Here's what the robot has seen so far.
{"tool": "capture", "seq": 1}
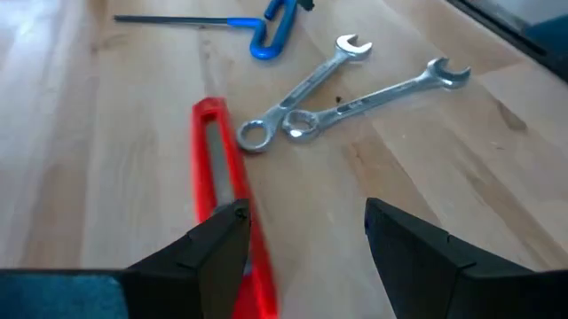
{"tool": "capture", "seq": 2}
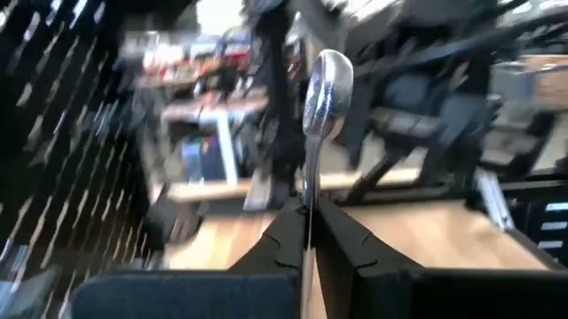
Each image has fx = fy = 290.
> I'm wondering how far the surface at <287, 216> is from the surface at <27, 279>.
around 24.4 centimetres
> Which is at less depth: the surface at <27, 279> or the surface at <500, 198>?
the surface at <27, 279>
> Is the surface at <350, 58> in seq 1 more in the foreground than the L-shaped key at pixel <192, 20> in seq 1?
yes
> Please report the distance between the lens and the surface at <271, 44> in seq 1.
around 23.5 centimetres
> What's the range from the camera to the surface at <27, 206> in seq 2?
around 21.6 centimetres
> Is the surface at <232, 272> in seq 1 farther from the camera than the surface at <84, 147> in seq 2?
no
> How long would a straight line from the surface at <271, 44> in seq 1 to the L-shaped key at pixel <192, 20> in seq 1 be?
around 9.6 centimetres
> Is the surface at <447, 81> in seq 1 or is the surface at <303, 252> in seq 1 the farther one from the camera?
the surface at <447, 81> in seq 1
